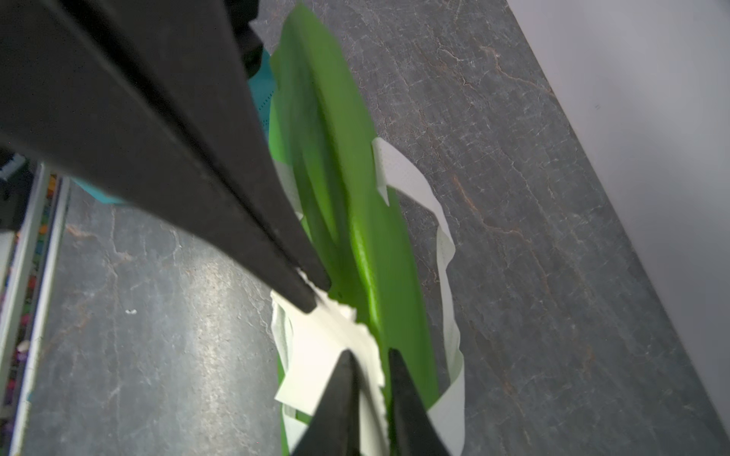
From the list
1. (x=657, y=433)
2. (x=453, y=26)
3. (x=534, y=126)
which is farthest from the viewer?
(x=453, y=26)

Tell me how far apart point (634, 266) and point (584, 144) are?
16.3 cm

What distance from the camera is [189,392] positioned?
27.3cm

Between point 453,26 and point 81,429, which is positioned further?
point 453,26

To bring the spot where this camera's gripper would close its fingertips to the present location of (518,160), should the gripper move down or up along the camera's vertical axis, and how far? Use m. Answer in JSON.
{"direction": "up", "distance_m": 0.130}

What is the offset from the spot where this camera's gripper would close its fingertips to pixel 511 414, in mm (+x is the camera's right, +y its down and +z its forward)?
(149, 135, 168)

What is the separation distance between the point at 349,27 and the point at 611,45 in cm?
37.1

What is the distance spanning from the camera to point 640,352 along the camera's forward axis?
0.916ft

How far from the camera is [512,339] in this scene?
285 mm

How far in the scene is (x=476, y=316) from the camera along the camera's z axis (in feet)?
0.960

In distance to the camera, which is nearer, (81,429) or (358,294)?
(358,294)

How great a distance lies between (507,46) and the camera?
0.421 metres

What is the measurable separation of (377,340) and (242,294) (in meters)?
0.273

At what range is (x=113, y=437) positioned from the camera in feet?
0.857

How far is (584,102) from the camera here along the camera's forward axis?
35.4 centimetres

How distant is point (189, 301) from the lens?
302 mm

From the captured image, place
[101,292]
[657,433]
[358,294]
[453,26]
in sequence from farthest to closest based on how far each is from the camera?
[453,26] → [101,292] → [657,433] → [358,294]

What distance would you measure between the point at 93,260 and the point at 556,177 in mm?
606

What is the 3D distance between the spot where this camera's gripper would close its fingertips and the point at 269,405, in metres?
0.239

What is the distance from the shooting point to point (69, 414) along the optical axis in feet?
0.877

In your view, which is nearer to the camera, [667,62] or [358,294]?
[358,294]

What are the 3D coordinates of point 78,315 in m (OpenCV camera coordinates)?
(-0.337, 0.102, 0.298)

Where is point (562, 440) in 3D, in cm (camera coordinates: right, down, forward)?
(19.6, 20.4, 25.6)

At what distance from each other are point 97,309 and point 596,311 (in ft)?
1.898

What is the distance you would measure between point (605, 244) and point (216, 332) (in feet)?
1.563

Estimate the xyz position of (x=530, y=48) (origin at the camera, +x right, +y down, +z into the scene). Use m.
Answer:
(0.270, -0.267, 0.421)

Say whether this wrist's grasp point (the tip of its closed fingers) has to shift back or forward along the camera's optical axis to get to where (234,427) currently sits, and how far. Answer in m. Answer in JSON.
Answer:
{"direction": "forward", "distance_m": 0.167}
